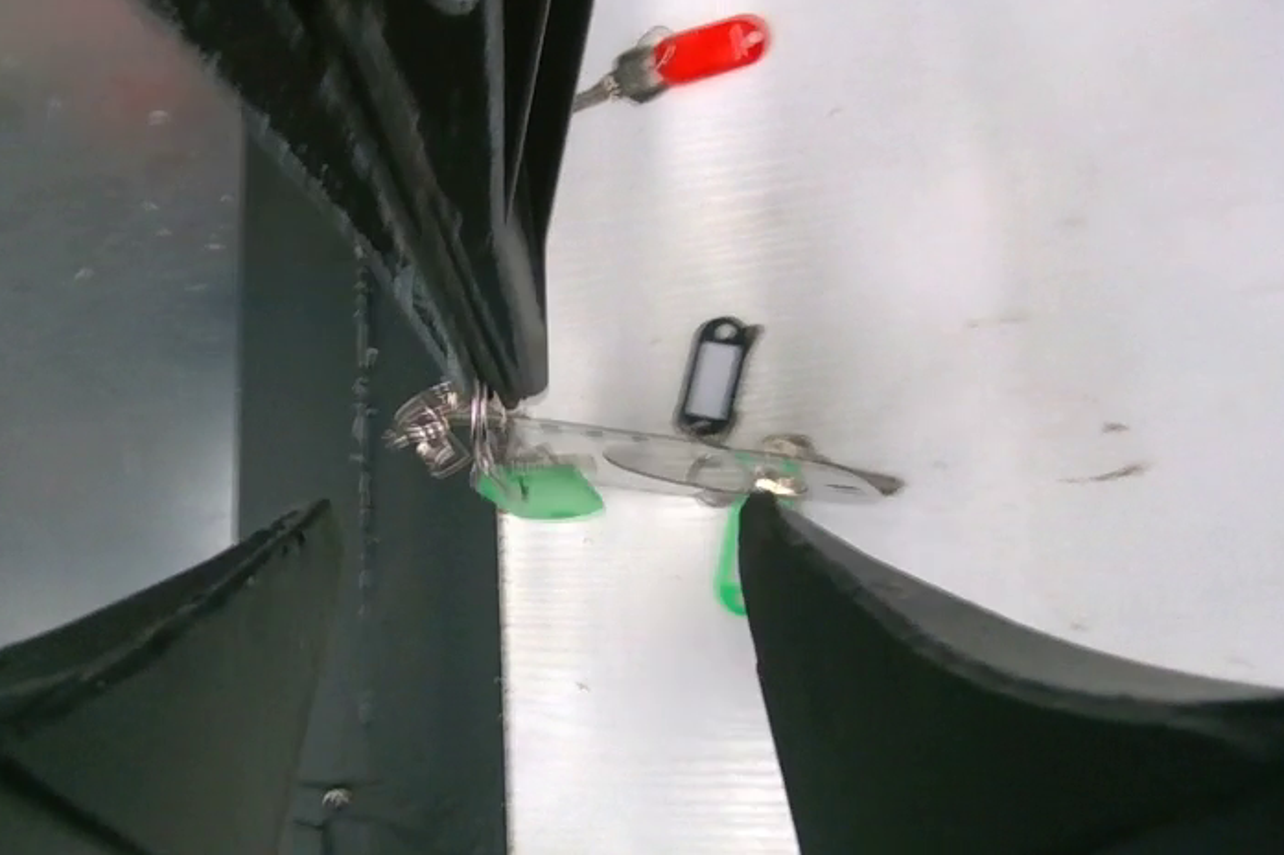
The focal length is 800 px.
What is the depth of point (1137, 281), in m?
0.28
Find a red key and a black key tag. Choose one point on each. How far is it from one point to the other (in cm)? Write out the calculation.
Red key: at (702, 52), depth ≈ 33.4 cm
Black key tag: at (724, 339), depth ≈ 31.8 cm
Offset across the image ≈ 12.3 cm
Depth offset = 33.4 − 31.8 = 1.6 cm
Straight-line distance = √(offset across the image² + depth offset²) = √(12.3² + 1.6²) = 12.4 cm
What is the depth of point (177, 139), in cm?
40.2
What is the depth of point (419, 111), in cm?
10.4
